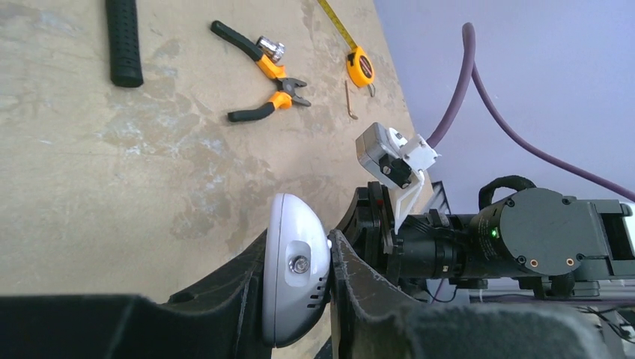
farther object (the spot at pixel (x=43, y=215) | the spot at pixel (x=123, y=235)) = spot at pixel (x=123, y=235)
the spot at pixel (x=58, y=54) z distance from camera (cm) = 20.8
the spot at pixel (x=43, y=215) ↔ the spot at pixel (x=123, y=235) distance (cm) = 4.6
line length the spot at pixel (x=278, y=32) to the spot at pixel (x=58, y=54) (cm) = 25.0
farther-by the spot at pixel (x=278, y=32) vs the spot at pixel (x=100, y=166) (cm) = 18.6
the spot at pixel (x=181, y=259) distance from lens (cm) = 24.7
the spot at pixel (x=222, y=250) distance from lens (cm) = 27.6
